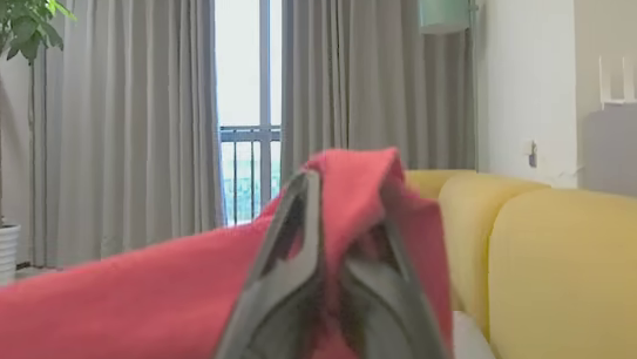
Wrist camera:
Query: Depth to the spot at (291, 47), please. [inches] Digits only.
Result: 150.4
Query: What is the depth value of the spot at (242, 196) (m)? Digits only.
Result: 4.016
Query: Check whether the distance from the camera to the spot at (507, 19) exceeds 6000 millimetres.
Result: no
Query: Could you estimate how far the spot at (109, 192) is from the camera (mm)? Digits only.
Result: 3970
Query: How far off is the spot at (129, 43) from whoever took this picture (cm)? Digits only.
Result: 393.8
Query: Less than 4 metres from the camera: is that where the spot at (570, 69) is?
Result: yes
